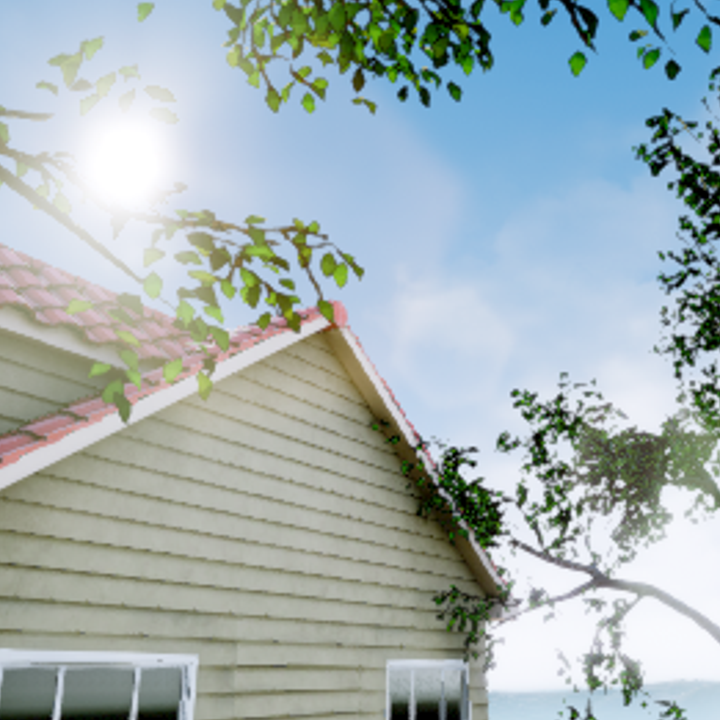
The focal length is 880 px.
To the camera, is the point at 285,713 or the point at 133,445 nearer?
the point at 133,445

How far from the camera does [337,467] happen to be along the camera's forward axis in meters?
10.9

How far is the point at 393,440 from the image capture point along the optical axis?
11.6 m

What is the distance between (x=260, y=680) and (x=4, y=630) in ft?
9.18

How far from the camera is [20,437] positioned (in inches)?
304

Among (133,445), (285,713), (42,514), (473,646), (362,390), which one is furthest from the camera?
(473,646)

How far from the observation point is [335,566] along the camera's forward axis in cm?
1052

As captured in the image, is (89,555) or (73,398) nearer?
(89,555)

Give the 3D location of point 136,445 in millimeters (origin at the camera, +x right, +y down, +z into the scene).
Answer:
(-1955, 821, 8705)

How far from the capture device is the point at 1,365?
8390 mm

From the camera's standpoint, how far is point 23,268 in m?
9.44

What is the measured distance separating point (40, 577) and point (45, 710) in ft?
3.41

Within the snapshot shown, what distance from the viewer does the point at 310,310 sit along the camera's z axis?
10935mm

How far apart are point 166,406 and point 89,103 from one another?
4113 millimetres

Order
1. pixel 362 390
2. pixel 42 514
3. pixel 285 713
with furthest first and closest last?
pixel 362 390 → pixel 285 713 → pixel 42 514

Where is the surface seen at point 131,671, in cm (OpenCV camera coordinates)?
(-192, 277, 819)

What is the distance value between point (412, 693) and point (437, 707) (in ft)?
2.14

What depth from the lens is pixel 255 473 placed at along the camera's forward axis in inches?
387

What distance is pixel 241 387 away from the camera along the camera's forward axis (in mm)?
9939

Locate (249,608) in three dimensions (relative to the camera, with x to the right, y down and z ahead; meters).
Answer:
(-1.04, 2.57, 9.35)

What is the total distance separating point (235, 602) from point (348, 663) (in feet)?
6.28

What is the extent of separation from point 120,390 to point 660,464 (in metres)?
13.6

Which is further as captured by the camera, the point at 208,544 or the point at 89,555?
the point at 208,544
